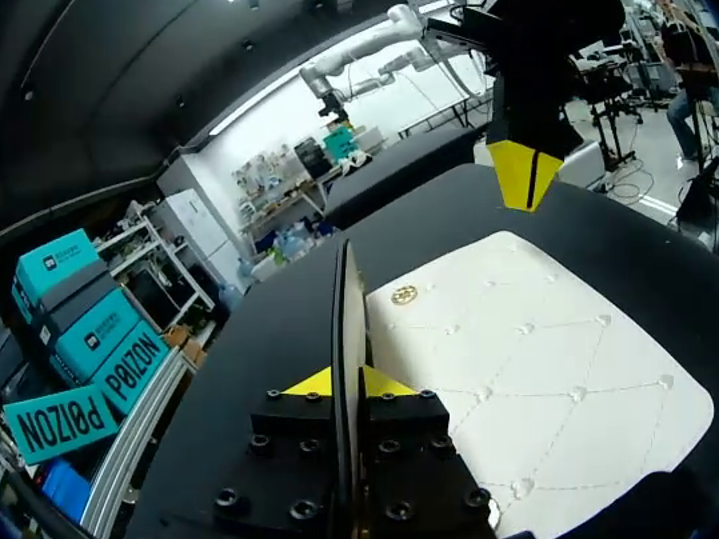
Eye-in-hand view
In the actual world, the bag at (538,378) is how far from point (376,132)? Round it.
approx. 454 cm
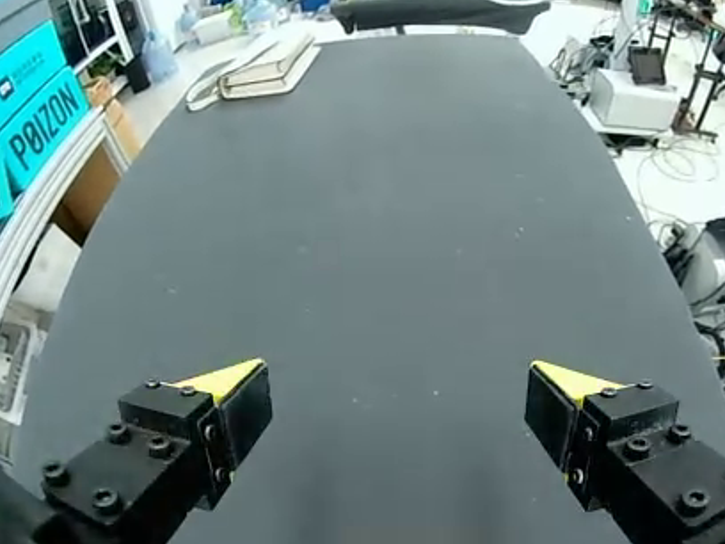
In the actual world, the handbag at (263,70) is how far from point (370,0)? Round it.
approx. 62 cm
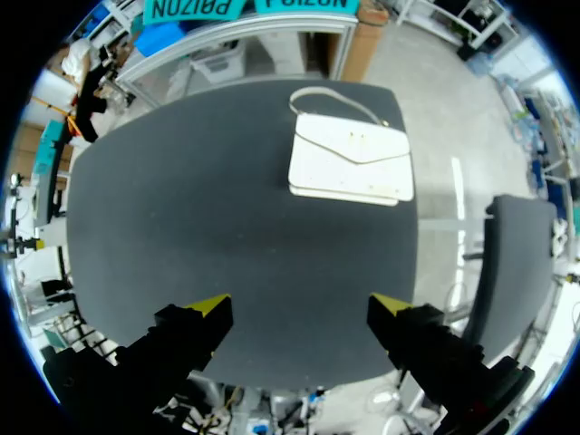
In the actual world, point (389,158) is how far from the bag at (349,159)? Round it.
approx. 7 cm
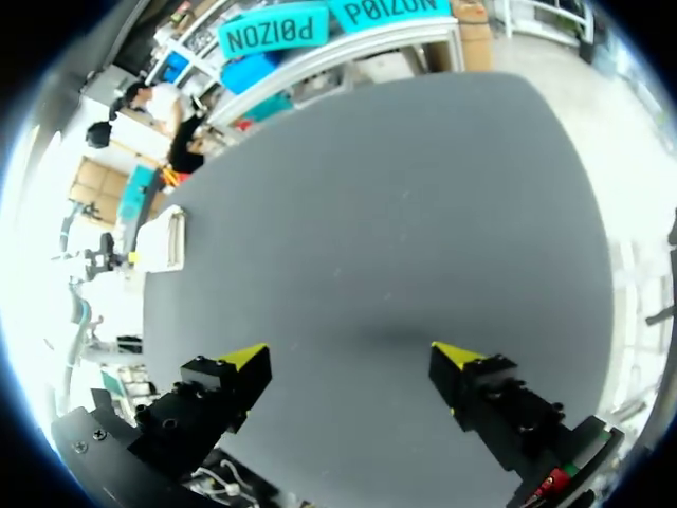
In the actual world, the dark tabletop at (402,212) is how far from point (267,316)? Round it.
approx. 22 cm
